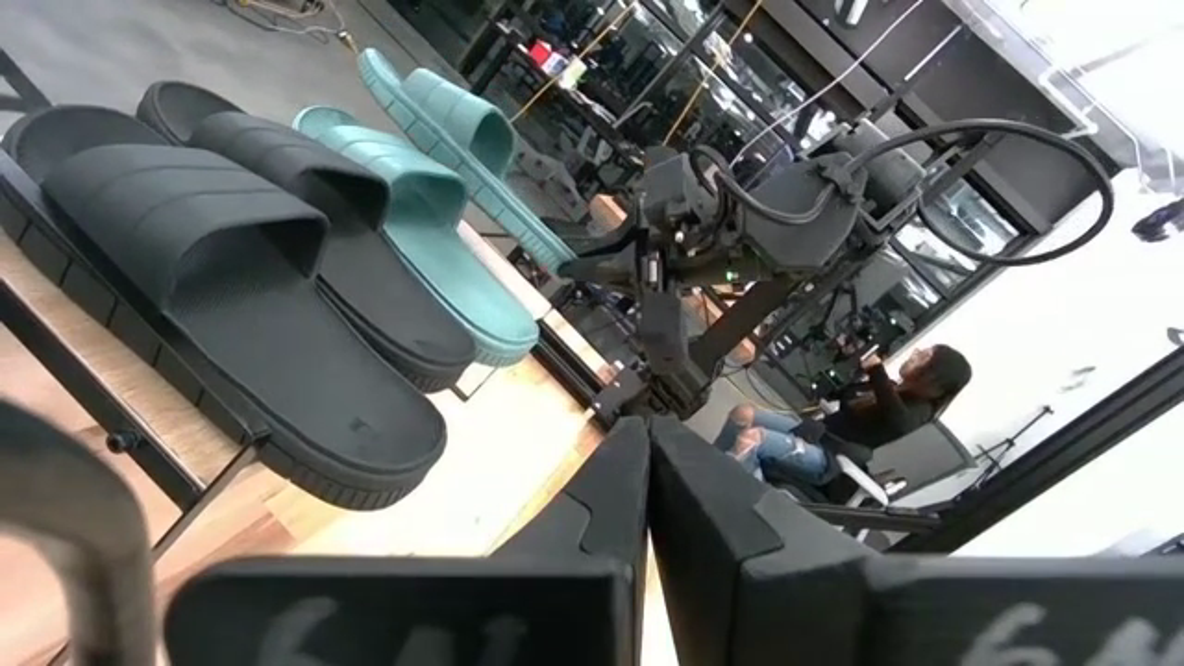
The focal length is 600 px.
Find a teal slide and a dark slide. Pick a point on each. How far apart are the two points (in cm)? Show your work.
Teal slide: at (426, 184), depth ≈ 43.8 cm
Dark slide: at (228, 330), depth ≈ 25.9 cm
Difference in the image plane ≈ 11.5 cm
Depth difference = 43.8 − 25.9 = 17.9 cm
Total distance = √(difference in the image plane² + depth difference²) = √(11.5² + 17.9²) = 21.3 cm
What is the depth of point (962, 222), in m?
4.44
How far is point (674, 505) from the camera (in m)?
0.08
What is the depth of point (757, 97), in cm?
440.7
